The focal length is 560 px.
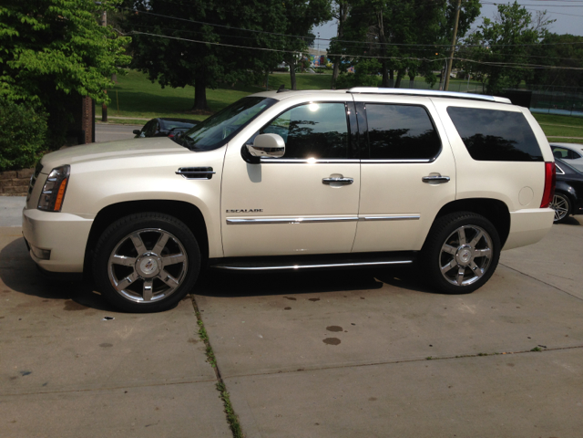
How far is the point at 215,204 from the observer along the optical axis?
4.72m

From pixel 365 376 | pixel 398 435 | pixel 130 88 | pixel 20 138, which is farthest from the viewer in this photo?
pixel 130 88

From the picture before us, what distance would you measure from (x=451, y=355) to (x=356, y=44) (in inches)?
2178

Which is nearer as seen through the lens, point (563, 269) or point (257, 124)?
point (257, 124)

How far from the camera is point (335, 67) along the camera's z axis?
61062 millimetres

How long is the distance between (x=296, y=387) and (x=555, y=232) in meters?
8.03

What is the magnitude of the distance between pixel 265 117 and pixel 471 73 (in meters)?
61.8

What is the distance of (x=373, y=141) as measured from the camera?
206 inches

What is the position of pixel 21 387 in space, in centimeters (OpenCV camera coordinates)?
(-167, 104, 349)

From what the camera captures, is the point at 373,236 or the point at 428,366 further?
the point at 373,236

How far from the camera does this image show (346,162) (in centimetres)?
508

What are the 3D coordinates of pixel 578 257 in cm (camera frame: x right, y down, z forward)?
(407, 55, 797)

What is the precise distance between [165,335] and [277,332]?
89 cm

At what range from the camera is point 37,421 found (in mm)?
3145

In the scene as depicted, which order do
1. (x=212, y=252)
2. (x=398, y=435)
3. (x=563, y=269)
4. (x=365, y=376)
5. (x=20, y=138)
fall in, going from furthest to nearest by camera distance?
(x=20, y=138) → (x=563, y=269) → (x=212, y=252) → (x=365, y=376) → (x=398, y=435)

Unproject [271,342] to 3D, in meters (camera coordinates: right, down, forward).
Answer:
(-0.15, 0.96, 4.37)

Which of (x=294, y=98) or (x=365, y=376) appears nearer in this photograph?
(x=365, y=376)

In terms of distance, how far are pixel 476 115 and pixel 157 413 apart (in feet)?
13.7

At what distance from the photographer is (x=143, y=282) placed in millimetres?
4746

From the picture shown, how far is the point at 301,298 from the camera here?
17.8 feet

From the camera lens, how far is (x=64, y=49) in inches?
425

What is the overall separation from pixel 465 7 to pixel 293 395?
57780 mm

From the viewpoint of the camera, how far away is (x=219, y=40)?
40906 mm
